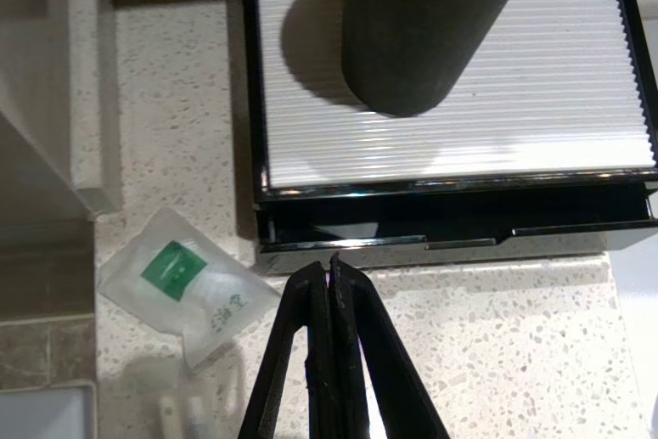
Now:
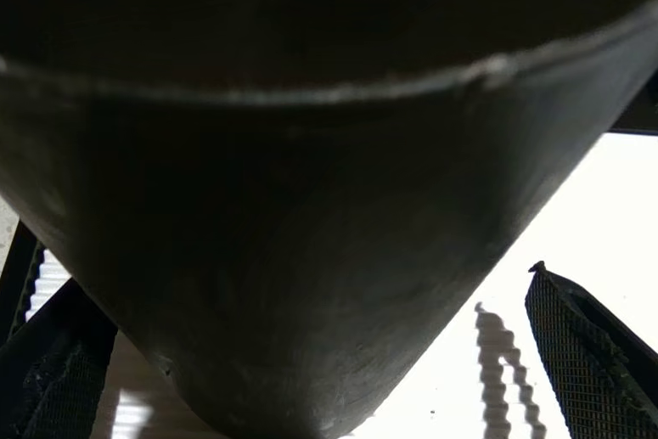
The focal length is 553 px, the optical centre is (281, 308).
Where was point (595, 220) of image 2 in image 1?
out of view
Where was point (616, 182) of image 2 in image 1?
out of view
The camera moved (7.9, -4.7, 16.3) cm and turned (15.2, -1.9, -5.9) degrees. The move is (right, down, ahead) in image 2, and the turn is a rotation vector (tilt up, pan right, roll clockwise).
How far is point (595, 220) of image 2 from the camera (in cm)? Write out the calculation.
Match in image 1: out of view, so can't triangulate
Depth ≈ 16.6 cm
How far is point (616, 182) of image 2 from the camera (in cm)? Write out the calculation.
Match in image 1: out of view, so can't triangulate
Depth ≈ 17.3 cm
